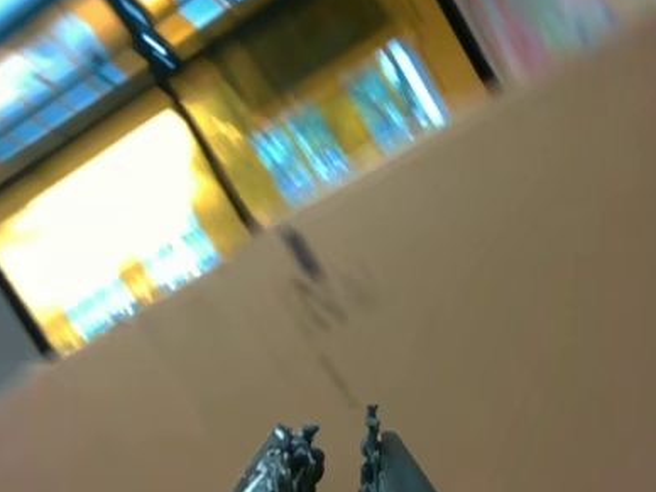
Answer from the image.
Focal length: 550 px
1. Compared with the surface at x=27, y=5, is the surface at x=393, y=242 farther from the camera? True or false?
False
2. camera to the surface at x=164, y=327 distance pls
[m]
0.709
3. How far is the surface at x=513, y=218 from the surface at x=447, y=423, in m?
0.258
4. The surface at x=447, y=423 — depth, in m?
0.659
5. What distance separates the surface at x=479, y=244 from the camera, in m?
0.632
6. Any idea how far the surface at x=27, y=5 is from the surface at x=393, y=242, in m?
2.602
